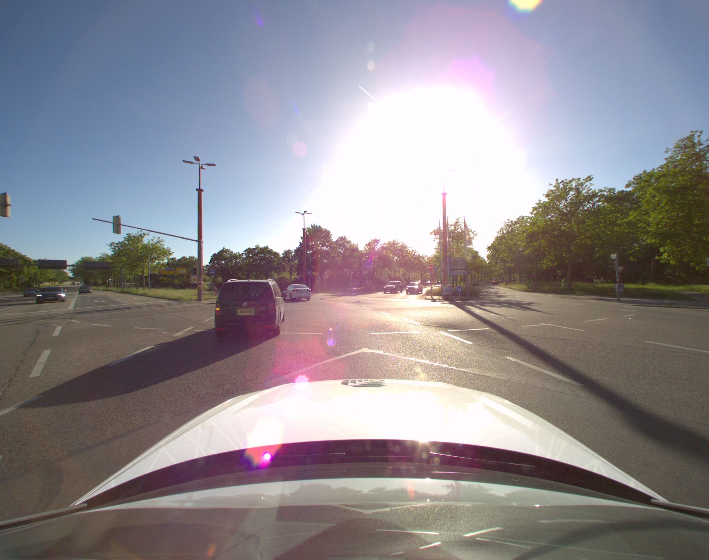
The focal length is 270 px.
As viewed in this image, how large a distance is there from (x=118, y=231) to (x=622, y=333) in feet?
84.2

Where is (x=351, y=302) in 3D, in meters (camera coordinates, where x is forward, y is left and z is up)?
(19.40, 0.55, -1.73)

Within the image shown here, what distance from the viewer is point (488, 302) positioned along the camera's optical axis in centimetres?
1899

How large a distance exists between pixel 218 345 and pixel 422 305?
1209 cm

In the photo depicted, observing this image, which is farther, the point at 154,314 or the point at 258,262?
the point at 258,262

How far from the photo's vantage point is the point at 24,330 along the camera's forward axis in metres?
9.45

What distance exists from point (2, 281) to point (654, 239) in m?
149

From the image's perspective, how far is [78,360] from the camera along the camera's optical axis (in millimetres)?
5310

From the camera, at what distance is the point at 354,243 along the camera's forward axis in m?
72.1

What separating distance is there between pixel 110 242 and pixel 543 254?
77614mm

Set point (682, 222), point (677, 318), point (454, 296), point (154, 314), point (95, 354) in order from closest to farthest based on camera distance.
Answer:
point (95, 354)
point (677, 318)
point (154, 314)
point (454, 296)
point (682, 222)

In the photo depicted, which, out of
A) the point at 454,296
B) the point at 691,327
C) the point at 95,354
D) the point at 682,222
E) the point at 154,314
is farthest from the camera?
the point at 682,222

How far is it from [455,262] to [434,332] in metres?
28.3

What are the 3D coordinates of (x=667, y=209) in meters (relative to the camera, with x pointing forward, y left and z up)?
(30.90, -35.83, 7.89)

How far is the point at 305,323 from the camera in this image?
9512mm

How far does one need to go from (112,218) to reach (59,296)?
1831 cm

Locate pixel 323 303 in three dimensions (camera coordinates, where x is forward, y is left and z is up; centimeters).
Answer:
(1882, 254, -174)

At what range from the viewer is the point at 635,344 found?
561 centimetres

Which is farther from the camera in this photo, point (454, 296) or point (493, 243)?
point (493, 243)

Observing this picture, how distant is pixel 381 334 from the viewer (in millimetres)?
7182

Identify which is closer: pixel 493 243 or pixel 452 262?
pixel 452 262

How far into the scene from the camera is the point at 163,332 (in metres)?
8.15

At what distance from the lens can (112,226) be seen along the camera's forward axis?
17.5 meters
